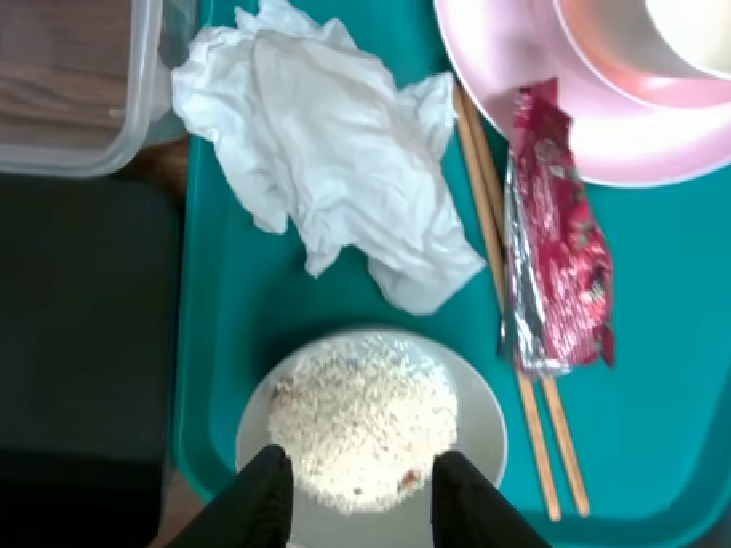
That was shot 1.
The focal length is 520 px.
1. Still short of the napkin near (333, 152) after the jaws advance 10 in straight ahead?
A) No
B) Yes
A
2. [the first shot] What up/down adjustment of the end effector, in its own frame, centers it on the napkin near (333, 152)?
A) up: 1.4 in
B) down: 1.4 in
A
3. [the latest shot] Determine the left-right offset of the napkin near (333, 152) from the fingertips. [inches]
left: 0.4 in
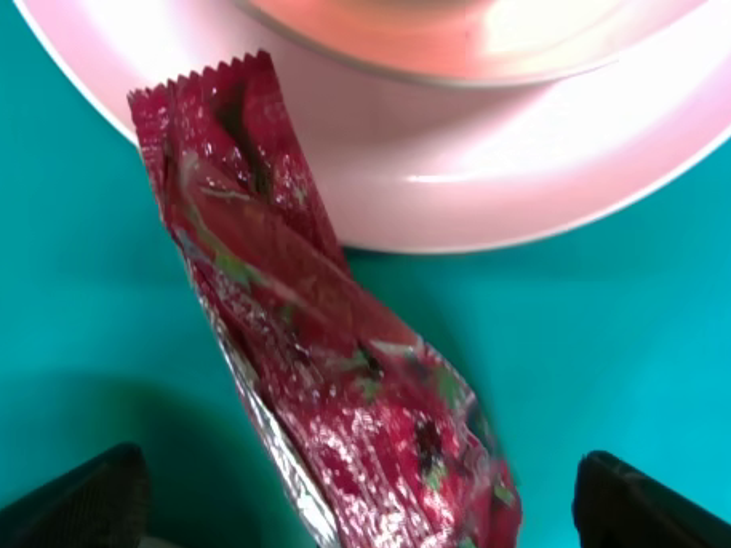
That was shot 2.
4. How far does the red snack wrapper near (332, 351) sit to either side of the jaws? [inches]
left: 0.2 in
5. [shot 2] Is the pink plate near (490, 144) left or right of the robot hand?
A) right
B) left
A
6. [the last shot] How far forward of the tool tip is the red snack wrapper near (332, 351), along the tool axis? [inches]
0.5 in
